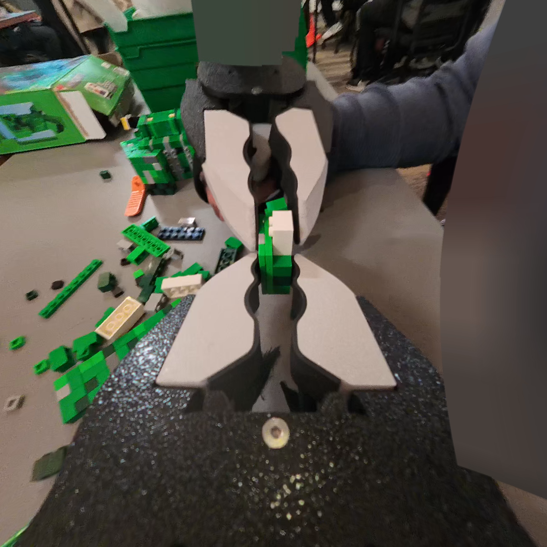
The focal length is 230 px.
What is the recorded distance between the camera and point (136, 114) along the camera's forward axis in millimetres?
461

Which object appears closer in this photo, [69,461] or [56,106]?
[69,461]

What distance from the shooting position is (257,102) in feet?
0.491

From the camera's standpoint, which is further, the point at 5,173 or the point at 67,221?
the point at 5,173

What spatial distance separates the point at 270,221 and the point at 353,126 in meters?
0.218

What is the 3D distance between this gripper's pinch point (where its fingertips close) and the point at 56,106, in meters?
0.459

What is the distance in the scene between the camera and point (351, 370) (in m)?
0.067

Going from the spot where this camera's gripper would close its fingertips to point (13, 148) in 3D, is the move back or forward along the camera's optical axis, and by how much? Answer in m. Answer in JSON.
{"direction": "forward", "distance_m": 0.236}

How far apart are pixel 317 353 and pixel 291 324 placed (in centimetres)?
10.6

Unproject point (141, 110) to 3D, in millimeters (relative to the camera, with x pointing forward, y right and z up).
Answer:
(470, -271, 333)

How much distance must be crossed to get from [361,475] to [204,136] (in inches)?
6.19

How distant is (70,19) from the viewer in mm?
1227

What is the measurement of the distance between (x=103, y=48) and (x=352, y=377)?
226.3 cm

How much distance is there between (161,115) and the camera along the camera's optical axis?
27.8 centimetres

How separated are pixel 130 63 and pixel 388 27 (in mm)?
2561

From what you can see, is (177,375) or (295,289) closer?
(177,375)

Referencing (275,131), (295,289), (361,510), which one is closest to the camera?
(361,510)

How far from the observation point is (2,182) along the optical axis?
0.337 m

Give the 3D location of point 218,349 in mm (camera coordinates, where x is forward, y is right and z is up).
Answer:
(72, -17, -24)

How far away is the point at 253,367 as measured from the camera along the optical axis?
0.075 m

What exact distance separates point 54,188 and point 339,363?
43.2 cm

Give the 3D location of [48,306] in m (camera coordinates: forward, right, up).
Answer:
(0.197, -0.193, -0.028)

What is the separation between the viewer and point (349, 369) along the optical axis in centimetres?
6.7

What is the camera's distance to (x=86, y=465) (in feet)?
0.157

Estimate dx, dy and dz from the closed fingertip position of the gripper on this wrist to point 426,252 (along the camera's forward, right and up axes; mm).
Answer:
(63, 138, 10)

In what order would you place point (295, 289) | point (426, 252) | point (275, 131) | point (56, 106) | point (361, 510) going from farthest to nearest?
point (56, 106)
point (426, 252)
point (275, 131)
point (295, 289)
point (361, 510)

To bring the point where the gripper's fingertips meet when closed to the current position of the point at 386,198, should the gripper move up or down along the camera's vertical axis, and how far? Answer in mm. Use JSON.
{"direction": "up", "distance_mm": 74}
